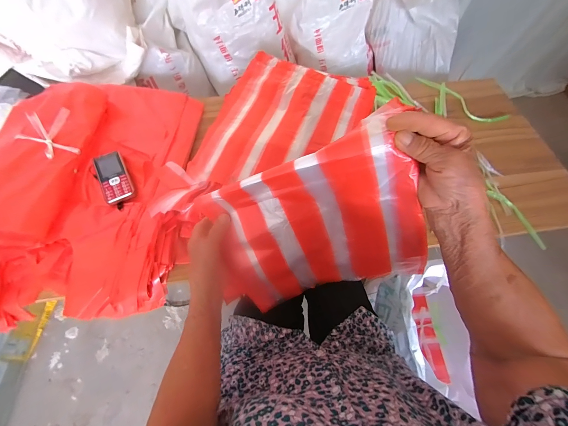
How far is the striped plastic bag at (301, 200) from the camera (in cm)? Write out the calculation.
Opposite edges: (206, 215), (417, 164)
Real size parallel to the image plane ≈ 32.4 cm
Apparent size = √((417 - 206)² + (215 - 164)²) = 217 px
Focal length ≈ 240 px
Depth = focal length × real size / apparent size = 240 × 32.4 / 217 = 35.8 cm
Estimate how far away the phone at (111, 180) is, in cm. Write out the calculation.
Opposite edges: (100, 156), (120, 208)
Real size parallel to the image plane ≈ 11.7 cm
Apparent size = √((120 - 100)² + (208 - 156)²) = 56 px
Depth = focal length × real size / apparent size = 240 × 11.7 / 56 = 50.1 cm
